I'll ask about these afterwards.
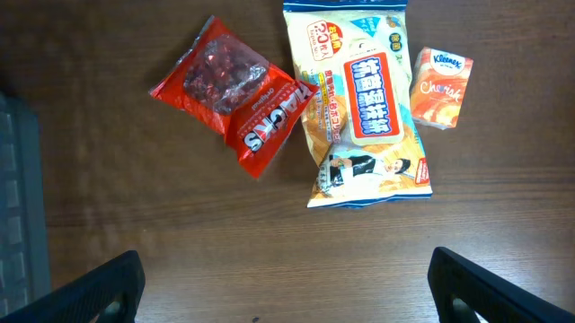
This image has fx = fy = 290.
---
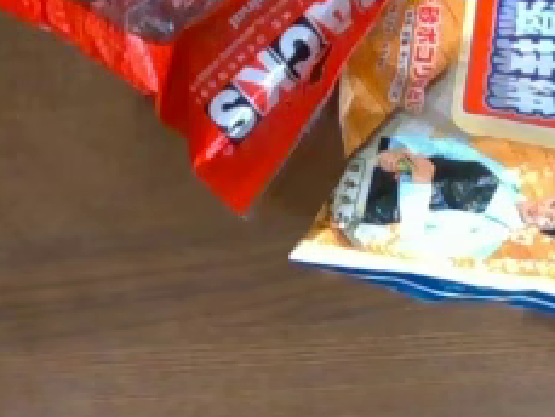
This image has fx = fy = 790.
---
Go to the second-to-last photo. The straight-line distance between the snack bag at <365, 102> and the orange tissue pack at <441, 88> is 8 centimetres.
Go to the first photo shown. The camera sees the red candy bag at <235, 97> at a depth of 30 centimetres.
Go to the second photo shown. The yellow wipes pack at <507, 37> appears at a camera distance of 28 centimetres.
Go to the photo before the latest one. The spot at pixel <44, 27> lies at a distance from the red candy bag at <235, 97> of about 25 centimetres.
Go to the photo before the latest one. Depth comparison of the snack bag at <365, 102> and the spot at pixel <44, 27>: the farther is the spot at pixel <44, 27>.
